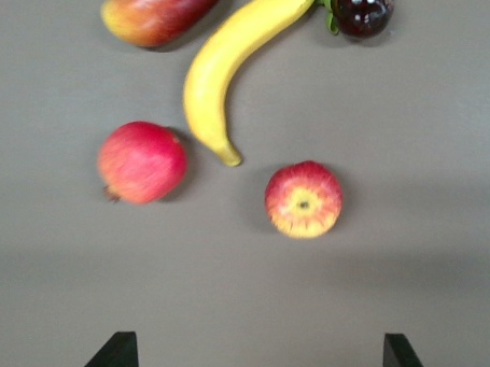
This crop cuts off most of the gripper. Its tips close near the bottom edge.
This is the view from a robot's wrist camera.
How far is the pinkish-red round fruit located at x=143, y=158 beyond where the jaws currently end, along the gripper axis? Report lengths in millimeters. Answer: 216 mm
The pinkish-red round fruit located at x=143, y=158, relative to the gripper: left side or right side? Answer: left
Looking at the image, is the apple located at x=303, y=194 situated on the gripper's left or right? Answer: right
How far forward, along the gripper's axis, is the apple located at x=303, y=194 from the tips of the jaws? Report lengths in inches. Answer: 8.7 in
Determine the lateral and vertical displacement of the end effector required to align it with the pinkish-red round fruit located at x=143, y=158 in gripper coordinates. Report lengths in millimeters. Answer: left 118 mm, up 79 mm
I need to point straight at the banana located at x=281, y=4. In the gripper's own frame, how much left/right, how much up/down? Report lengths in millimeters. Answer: right 5 mm, up 221 mm
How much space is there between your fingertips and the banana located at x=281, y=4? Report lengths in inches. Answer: 12.8 in
